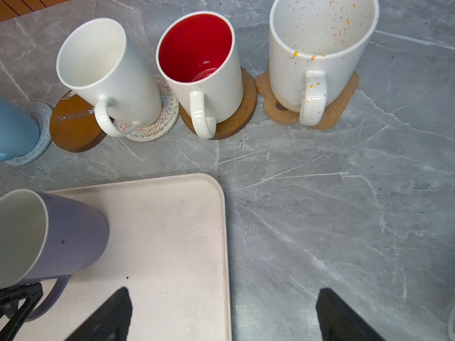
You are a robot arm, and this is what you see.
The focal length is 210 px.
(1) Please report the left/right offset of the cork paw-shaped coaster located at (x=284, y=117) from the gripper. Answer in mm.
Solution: 77 right
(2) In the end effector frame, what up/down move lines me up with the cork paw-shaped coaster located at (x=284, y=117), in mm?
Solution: 35 up
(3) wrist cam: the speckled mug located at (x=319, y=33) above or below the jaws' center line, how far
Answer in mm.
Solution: 121 up
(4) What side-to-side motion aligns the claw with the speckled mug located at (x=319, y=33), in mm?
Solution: 110 right
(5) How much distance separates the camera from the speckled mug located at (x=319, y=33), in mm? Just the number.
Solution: 241
